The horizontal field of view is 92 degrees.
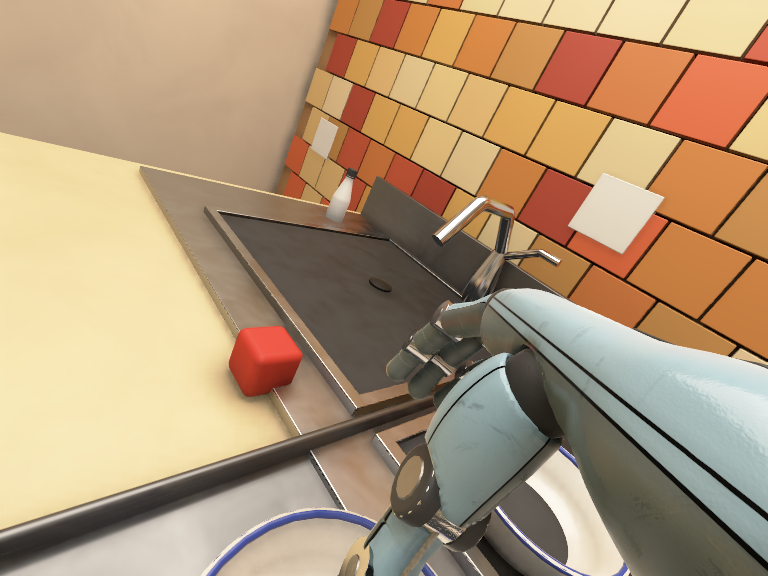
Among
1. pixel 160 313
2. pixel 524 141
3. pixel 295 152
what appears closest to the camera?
pixel 160 313

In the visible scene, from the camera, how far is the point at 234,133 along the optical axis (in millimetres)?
1421

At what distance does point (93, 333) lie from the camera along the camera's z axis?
33.3 centimetres

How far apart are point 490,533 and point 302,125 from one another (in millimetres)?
1539

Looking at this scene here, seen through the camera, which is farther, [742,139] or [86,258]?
[742,139]

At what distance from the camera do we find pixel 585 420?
0.071 metres

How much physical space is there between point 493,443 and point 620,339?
1.60 inches

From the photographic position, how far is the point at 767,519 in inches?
1.69

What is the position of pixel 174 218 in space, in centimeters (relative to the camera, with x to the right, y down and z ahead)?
(-31.6, -10.5, 56.3)

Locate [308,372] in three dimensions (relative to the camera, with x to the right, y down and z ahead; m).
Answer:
(-0.079, 0.089, 0.392)

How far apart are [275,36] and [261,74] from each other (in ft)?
0.440

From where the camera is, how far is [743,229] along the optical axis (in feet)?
1.988

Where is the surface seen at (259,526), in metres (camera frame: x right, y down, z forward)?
(-0.065, 0.124, 0.194)

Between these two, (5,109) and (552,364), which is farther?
(5,109)

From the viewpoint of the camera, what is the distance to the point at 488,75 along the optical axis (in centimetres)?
92.5

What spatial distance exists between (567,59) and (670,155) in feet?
0.994

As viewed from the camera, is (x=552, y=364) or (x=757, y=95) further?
(x=757, y=95)

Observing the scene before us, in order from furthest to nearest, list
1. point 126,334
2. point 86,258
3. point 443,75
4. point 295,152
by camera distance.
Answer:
1. point 295,152
2. point 443,75
3. point 86,258
4. point 126,334

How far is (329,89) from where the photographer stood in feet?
4.476

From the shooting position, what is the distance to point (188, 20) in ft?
3.788

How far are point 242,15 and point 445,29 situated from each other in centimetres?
69.6

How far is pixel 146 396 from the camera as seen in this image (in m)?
0.302

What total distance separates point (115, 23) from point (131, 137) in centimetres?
31.6
